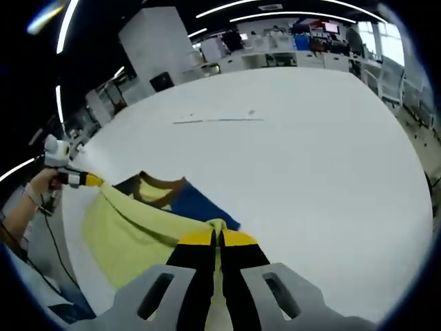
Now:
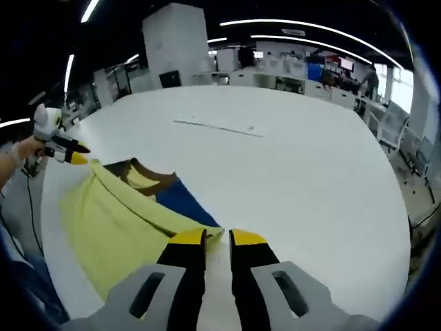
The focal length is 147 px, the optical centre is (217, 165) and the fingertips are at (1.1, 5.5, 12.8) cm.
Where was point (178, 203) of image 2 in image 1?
[193, 207]
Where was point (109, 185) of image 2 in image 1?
[120, 207]
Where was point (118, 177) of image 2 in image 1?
[129, 195]
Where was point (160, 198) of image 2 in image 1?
[175, 206]
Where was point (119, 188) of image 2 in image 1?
[131, 208]
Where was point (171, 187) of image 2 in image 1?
[184, 192]
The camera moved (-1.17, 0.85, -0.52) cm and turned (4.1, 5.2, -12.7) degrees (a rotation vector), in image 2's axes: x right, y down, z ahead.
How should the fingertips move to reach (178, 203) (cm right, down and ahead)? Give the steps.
In image 1: (193, 207)
Lens distortion: too large to triangulate
Depth ≈ 19.9 cm
Right of the camera ≈ -5.7 cm
Down from the camera ≈ 5.5 cm
From the fingertips = (right, down, depth) - fingertips = (-5.7, 5.5, 19.9) - (1.1, 5.5, 12.8) = (-6.8, 0.0, 7.1) cm
Is that point where the fingertips would close? no
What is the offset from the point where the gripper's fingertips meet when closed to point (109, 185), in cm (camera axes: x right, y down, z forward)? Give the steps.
In image 1: (120, 207)
Lens distortion: too large to triangulate
Depth ≈ 23.8 cm
Right of the camera ≈ -22.3 cm
Down from the camera ≈ 4.0 cm
From the fingertips = (right, down, depth) - fingertips = (-22.3, 4.0, 23.8) - (1.1, 5.5, 12.8) = (-23.4, -1.5, 11.0) cm
Is that point where the fingertips would close? no
